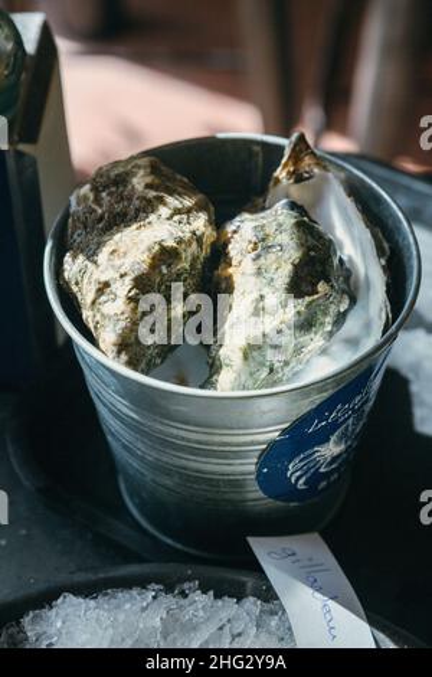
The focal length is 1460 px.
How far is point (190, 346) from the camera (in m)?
0.619
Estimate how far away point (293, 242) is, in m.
0.605
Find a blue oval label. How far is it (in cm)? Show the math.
Location: (318, 442)
Endpoints: (270, 497), (386, 355)
Apparent size = √((386 - 270)² + (497 - 355)²) = 183 px
Real size ≈ 7.7 cm
Distance from the camera = focal length · real size / apparent size = 1460 · 7.7 / 183 = 61.4 cm
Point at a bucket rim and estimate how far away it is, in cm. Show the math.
Location: (234, 395)
Endpoints: (55, 314), (418, 259)
Apparent size = √((418 - 55)² + (314 - 259)²) = 367 px
Real size ≈ 14.7 cm
Distance from the camera = focal length · real size / apparent size = 1460 · 14.7 / 367 = 58.5 cm
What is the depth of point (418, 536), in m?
0.663
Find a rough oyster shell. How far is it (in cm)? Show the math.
Location: (133, 251)
Endpoints: (113, 357), (153, 159)
Apparent size = √((153 - 113)² + (357 - 159)²) = 202 px
Real size ≈ 8.5 cm
Distance from the camera = focal length · real size / apparent size = 1460 · 8.5 / 202 = 61.4 cm
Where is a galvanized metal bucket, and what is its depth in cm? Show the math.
Location: (238, 434)
Endpoints: (206, 555), (284, 140)
Apparent size = √((284 - 206)² + (555 - 140)²) = 422 px
Real size ≈ 17.8 cm
Distance from the camera = focal length · real size / apparent size = 1460 · 17.8 / 422 = 61.6 cm
